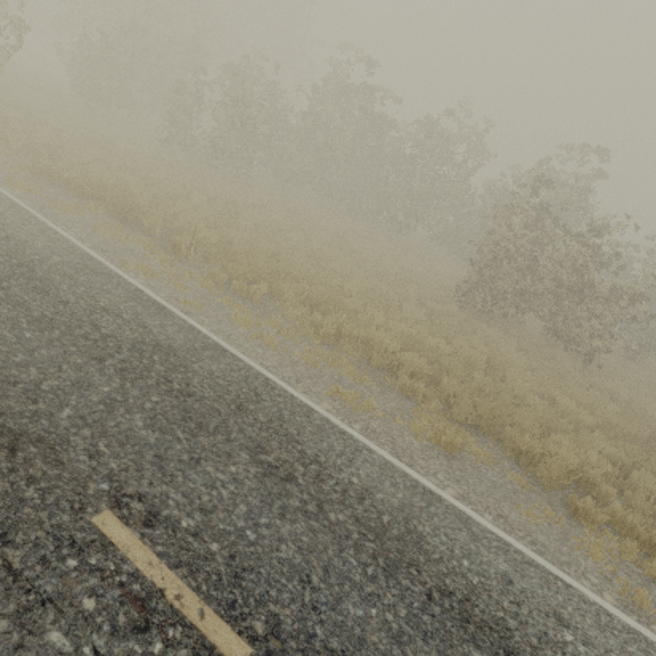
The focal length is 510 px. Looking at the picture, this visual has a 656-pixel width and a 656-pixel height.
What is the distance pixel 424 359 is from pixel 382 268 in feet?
23.4

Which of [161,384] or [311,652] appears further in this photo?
[161,384]

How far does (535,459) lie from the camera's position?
350 inches

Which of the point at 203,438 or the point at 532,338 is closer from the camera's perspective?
the point at 203,438

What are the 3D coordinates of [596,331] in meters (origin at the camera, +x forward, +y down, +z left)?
(16.03, -0.01, -7.88)

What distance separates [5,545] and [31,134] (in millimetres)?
14874

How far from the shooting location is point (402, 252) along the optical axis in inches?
857

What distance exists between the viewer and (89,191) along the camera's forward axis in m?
11.5

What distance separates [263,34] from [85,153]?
33.1m

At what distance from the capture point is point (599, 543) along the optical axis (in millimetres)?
7799

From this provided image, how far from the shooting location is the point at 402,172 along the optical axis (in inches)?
1018

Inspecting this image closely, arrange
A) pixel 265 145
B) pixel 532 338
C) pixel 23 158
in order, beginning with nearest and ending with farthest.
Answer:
pixel 23 158 < pixel 532 338 < pixel 265 145

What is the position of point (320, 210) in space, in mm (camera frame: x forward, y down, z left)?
(23576, -5598, 377)

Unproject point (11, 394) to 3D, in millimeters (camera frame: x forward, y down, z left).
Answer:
(4723, 616, 3016)

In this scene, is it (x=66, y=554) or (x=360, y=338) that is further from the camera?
(x=360, y=338)

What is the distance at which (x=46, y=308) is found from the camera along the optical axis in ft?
20.6

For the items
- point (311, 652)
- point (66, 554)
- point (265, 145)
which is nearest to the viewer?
point (66, 554)

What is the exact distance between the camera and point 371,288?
568 inches

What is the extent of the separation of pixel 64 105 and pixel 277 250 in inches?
567

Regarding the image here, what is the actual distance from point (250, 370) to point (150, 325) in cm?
157

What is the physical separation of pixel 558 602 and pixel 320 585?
2.86 meters

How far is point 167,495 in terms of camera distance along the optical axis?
4571 mm

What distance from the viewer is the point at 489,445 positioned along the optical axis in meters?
9.10
